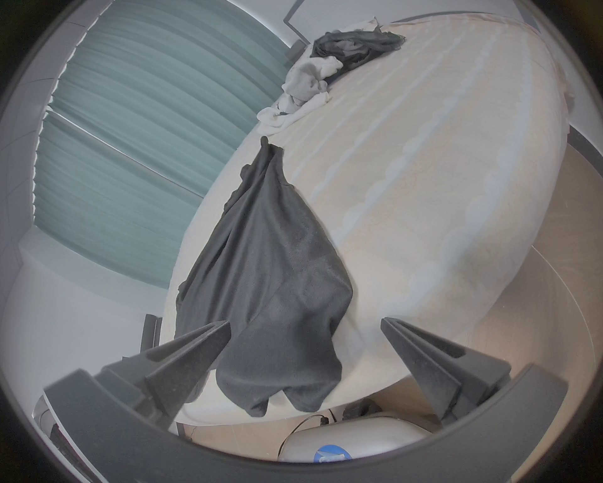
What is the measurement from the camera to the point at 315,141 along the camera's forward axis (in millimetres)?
255

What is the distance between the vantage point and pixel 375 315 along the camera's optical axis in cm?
10.2

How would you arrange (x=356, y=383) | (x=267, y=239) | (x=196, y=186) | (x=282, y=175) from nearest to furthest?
(x=356, y=383) → (x=267, y=239) → (x=282, y=175) → (x=196, y=186)

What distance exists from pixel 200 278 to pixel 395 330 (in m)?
0.437

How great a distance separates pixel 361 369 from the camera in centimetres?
9.7

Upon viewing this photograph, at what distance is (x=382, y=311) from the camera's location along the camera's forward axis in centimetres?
10.0

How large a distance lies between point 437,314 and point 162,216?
2.199 meters

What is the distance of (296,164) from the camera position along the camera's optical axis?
26.5cm

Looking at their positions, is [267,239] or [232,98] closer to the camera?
[267,239]

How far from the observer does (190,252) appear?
0.680 metres

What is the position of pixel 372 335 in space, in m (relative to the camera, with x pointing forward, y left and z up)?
(0.100, -0.050, -0.066)

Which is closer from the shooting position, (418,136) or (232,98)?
(418,136)

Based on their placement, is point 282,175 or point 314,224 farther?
point 282,175

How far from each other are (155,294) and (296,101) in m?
2.800

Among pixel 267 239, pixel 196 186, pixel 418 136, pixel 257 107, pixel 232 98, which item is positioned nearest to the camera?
pixel 418 136

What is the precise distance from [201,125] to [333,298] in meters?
1.770

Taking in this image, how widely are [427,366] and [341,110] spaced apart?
34.7 cm

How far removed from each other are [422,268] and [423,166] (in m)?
0.084

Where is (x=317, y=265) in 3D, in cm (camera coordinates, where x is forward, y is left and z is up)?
(14.4, -1.5, -2.1)

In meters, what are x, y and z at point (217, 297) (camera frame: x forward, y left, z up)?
(0.275, 0.156, -0.103)

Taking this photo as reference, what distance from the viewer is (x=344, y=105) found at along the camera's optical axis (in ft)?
0.791

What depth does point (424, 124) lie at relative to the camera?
0.117 metres

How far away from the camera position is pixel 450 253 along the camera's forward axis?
81mm
